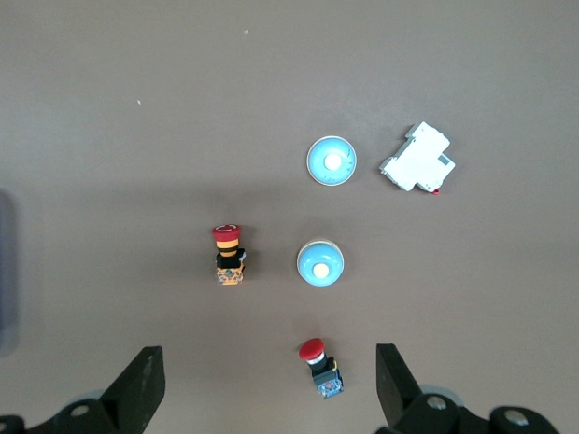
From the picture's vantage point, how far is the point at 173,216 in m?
0.50

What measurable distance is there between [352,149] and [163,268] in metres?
0.31

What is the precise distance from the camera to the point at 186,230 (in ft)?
1.66

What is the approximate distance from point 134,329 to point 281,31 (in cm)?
46.7

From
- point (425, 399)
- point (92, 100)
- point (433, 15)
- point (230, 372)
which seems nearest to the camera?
point (425, 399)

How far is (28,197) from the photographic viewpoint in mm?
511

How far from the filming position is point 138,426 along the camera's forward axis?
0.399 feet

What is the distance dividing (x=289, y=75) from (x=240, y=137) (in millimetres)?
102

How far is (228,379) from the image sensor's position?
0.55 meters

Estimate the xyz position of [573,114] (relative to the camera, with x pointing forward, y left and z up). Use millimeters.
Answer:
(449, -359, 130)

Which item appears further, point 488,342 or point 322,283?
point 488,342

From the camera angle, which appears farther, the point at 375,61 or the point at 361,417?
the point at 361,417

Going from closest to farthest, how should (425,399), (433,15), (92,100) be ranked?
(425,399) < (433,15) < (92,100)

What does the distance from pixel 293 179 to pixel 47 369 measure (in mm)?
485

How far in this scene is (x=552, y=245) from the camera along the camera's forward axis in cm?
48.0

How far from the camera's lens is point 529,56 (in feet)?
1.45

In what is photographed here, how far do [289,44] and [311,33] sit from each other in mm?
30

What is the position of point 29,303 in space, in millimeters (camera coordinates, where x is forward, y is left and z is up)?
(541, 391, -131)

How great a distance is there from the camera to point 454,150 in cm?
46.7

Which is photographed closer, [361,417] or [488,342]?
[488,342]

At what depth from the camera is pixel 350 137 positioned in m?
0.47

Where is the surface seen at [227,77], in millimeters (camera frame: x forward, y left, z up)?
(468, 80, 180)

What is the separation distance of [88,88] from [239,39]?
0.21 metres
